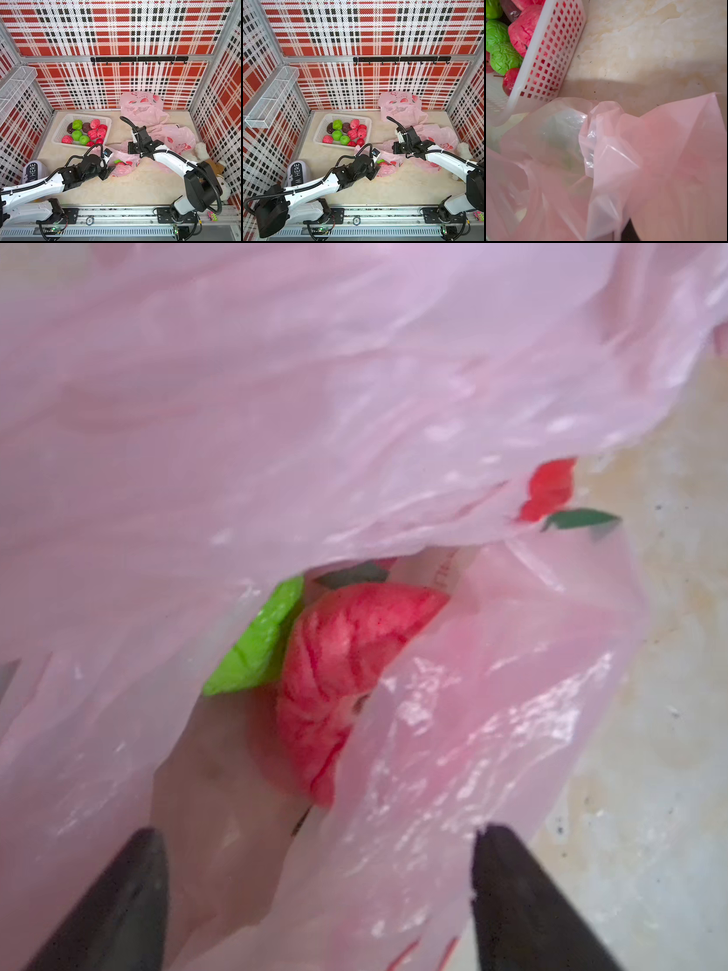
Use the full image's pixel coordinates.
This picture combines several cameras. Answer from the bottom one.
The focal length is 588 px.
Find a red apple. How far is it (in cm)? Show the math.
Location: (342, 663)
Edges: (288, 756), (388, 582)
Size in pixels = sqrt((388 - 288)**2 + (756 - 582)**2) = 201 px
Physical size ~ 5.7 cm
Depth = focal length * physical size / size in pixels = 588 * 5.7 / 201 = 16.7 cm
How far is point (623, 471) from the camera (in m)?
0.266
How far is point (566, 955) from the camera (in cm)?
6.6
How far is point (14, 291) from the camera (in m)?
0.294
